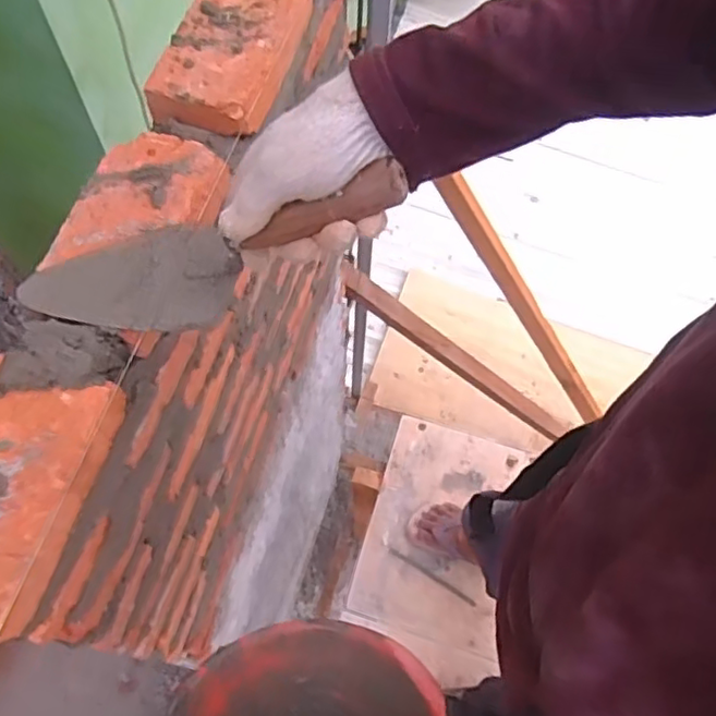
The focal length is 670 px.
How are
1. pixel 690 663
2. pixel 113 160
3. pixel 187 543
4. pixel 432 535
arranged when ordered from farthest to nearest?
pixel 432 535 > pixel 187 543 > pixel 113 160 > pixel 690 663

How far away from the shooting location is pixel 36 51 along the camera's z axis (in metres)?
1.41

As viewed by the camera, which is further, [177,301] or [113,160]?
[113,160]

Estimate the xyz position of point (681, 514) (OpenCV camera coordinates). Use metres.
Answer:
(0.109, 0.053, 0.235)

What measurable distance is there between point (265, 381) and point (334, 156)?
640mm

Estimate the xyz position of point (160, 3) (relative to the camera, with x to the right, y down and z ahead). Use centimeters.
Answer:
(-60.0, -107.2, 200.1)

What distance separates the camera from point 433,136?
1.298 feet

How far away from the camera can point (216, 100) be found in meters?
0.60

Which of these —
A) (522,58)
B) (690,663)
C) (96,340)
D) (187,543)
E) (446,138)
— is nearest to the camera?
(690,663)

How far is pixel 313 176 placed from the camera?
1.290 feet

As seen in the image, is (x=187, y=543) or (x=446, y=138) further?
(x=187, y=543)

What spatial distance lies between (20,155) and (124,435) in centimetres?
149.5

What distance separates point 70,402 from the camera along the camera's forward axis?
469 mm

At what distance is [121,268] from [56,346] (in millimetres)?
77

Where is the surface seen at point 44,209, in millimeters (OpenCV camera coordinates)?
(-911, -429, 1884)

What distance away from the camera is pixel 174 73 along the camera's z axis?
0.61m

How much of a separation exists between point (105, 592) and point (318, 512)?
1695 mm

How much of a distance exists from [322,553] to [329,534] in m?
0.07

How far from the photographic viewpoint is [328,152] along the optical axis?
38.6 cm

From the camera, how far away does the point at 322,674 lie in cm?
62.1

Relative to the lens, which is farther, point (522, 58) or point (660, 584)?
point (522, 58)

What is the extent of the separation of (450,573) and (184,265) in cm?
95.4

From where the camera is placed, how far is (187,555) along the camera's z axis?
2.644 feet
